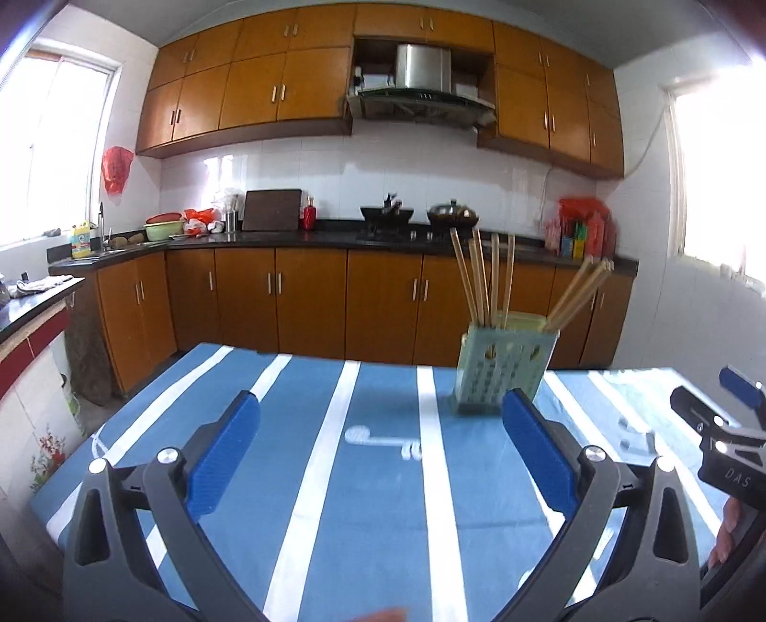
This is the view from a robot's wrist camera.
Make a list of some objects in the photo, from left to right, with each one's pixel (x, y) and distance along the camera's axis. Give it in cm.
brown wooden cabinet: [156, 317], 140.2 cm
brown wooden cabinet: [191, 277], 148.6 cm
brown wooden cabinet: [310, 283], 151.2 cm
brown wooden cabinet: [314, 82], 133.0 cm
brown wooden cabinet: [383, 288], 152.8 cm
silver range hood: [421, 92], 129.6 cm
brown wooden cabinet: [443, 314], 157.8 cm
light green plastic basket: [492, 362], 38.2 cm
brown wooden cabinet: [611, 305], 156.2 cm

